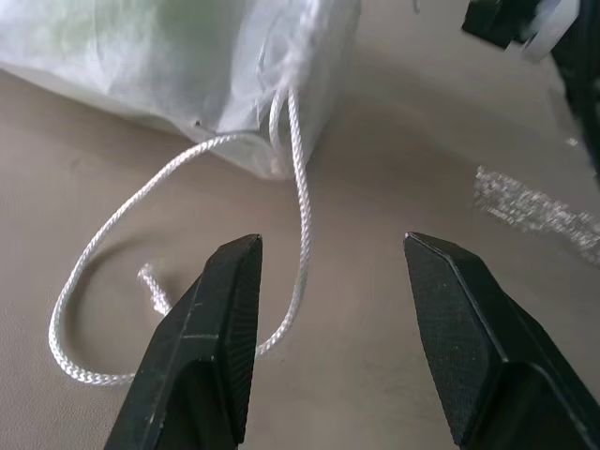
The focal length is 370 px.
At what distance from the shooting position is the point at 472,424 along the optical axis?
0.209ft

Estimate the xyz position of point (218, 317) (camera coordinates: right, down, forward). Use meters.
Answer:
(-0.014, 0.016, 0.064)

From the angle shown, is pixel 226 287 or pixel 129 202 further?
pixel 129 202

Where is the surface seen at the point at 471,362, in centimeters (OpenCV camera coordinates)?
(3.0, 2.4, 6.4)

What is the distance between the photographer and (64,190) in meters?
0.140

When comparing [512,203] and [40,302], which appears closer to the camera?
[40,302]

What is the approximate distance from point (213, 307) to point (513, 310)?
0.053 m

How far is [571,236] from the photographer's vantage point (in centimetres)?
21.1

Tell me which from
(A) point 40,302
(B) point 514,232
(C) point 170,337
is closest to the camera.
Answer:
(C) point 170,337

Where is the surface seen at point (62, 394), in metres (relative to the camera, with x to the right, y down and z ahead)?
(-0.069, 0.049, 0.105)

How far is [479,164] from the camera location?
229 millimetres

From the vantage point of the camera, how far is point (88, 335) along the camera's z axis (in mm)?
116

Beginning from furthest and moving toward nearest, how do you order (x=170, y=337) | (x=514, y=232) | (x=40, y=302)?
1. (x=514, y=232)
2. (x=40, y=302)
3. (x=170, y=337)

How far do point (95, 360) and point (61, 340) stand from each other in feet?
0.040

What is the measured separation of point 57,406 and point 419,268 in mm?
107

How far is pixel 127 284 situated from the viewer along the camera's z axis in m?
0.128

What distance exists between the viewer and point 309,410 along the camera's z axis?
107 millimetres

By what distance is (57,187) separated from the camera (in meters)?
0.140

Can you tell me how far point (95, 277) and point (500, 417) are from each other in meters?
0.124

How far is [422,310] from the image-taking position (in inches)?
3.59

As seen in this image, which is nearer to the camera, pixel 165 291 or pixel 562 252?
pixel 165 291

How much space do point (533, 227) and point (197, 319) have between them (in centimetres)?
20.9
